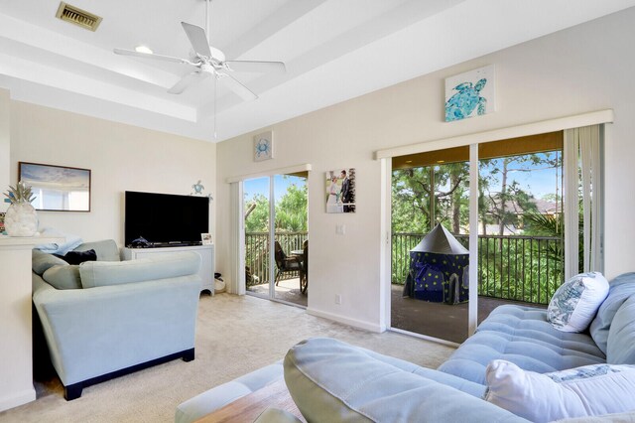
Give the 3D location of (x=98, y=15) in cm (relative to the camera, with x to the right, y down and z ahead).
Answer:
(-189, -170, 270)

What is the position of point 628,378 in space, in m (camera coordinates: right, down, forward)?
(0.74, 0.40, 0.74)

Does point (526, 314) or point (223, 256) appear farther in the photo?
point (223, 256)

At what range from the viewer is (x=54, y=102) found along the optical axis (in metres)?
3.86

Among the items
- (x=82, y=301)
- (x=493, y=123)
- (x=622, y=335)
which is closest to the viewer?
(x=622, y=335)

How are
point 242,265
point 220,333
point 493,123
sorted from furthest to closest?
point 242,265
point 220,333
point 493,123

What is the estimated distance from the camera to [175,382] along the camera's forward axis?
232 cm

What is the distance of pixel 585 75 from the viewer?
2.28 metres

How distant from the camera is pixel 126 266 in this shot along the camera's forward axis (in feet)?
7.53

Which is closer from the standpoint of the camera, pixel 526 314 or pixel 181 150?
pixel 526 314

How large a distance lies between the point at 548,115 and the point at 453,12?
110cm

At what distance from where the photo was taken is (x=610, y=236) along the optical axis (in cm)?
218

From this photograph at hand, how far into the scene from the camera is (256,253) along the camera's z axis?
17.6 ft

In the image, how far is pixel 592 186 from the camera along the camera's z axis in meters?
2.27

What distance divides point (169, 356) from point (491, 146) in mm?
3304

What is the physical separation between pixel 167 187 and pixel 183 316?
3.09 m

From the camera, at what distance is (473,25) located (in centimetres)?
230

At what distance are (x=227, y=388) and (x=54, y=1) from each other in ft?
10.7

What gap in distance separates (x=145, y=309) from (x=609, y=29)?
392 cm

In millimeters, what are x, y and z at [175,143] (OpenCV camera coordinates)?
(-2370, -1131, 5195)

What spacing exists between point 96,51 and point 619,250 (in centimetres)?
498

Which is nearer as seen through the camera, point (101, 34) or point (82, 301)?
point (82, 301)

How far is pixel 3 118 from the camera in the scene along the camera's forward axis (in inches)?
134
